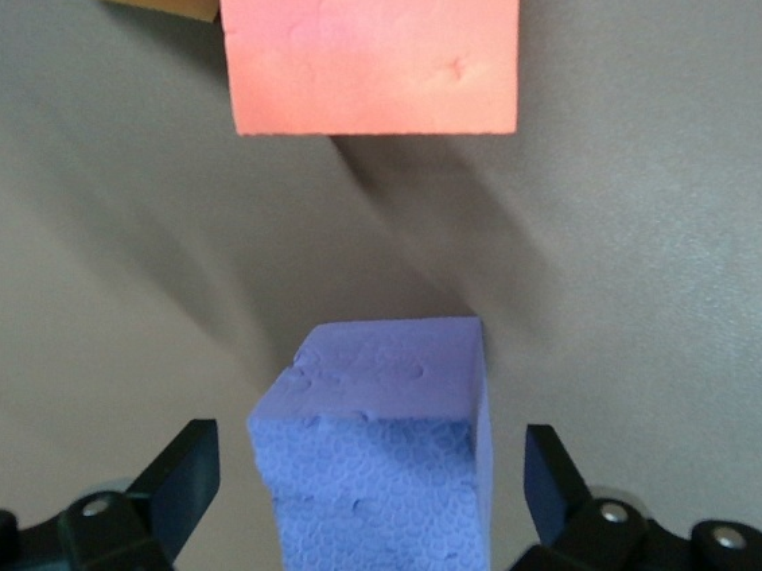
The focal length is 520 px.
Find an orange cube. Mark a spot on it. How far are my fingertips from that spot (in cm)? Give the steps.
Where the fingertips would meet: pixel (372, 450), depth ≈ 16.4 cm
Orange cube: pixel (376, 26), depth ≈ 10.0 cm
Forward = object depth - fingertip depth = 10.0 - 16.4 = -6.4 cm
Right of the fingertips ≈ 0.5 cm
Down from the fingertips ≈ -10.6 cm
Straight-line distance = sqrt(forward^2 + right^2 + down^2) = sqrt((-6.4)^2 + 0.5^2 + (-10.6)^2) = 12.4 cm
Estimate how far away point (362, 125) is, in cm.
10.7
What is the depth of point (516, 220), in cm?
16.7
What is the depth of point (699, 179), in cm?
15.5
